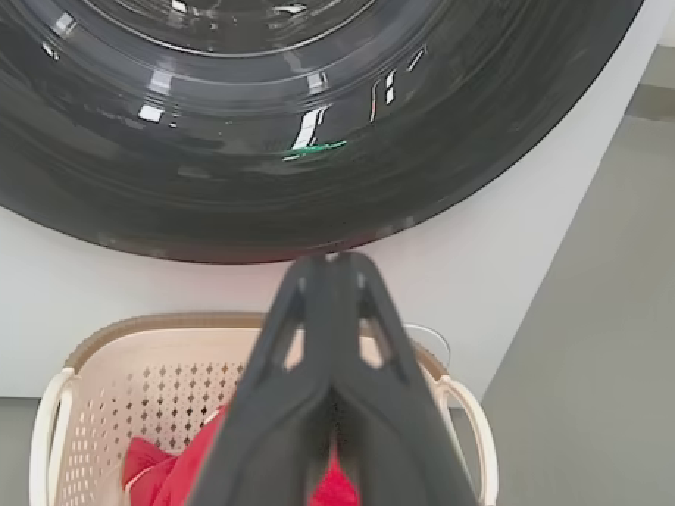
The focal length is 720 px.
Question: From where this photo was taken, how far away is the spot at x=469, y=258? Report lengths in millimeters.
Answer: It's 559 mm away.

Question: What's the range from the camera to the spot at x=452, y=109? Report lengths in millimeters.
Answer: Close to 426 mm.

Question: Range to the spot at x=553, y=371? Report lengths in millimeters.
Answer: That's 782 mm.

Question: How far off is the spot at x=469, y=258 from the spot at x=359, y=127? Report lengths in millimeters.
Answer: 169 mm or so.

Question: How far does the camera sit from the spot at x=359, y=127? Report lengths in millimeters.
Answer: 441 mm or so.

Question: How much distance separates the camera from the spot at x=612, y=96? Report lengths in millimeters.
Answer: Roughly 480 mm.

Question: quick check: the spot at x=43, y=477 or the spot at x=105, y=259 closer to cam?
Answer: The spot at x=43, y=477.

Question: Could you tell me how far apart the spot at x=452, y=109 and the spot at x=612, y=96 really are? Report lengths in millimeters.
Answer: Best guess: 132 mm.

